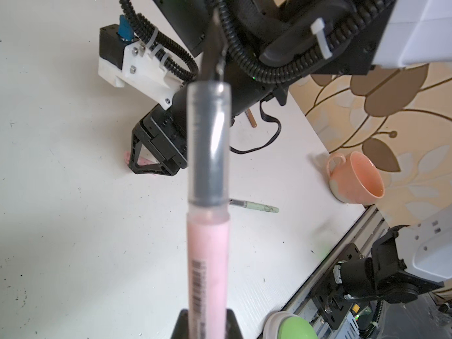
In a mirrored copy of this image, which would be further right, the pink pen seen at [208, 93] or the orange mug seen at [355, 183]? The pink pen
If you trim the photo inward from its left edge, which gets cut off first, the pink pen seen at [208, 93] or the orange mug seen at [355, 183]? The pink pen
